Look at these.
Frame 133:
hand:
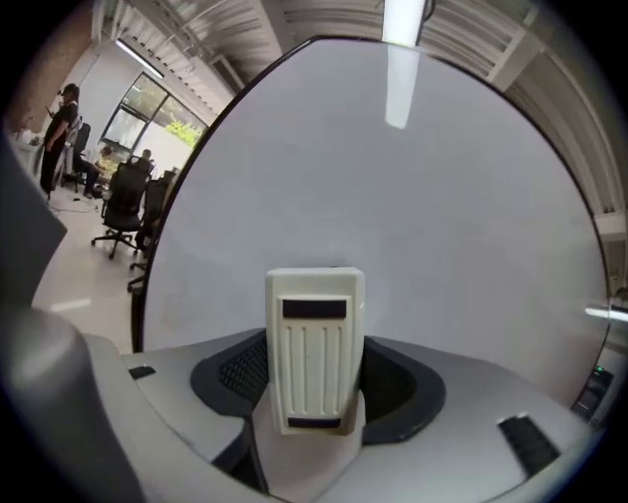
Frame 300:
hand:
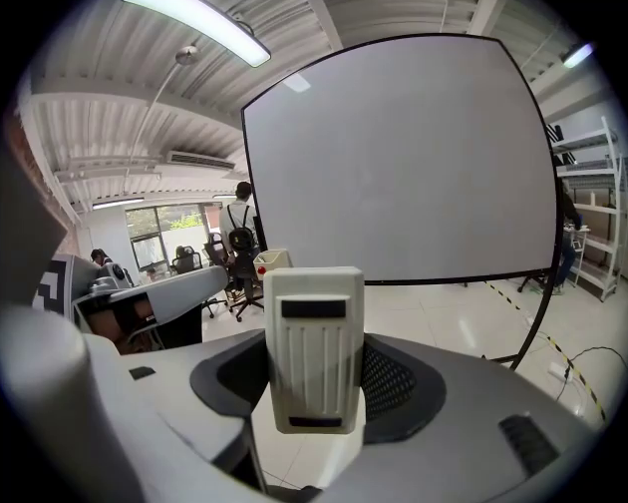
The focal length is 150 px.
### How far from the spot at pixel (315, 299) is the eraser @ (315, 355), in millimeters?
31

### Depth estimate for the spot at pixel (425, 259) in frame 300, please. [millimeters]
399

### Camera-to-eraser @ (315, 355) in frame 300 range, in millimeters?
71

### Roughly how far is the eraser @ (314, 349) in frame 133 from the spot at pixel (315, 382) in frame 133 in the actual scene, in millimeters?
25

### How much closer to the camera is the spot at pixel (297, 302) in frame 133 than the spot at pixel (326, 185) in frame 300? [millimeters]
382

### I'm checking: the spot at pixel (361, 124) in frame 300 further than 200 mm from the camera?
Yes.

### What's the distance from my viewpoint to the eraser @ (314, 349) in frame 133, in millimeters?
84

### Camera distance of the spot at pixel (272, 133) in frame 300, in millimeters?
501

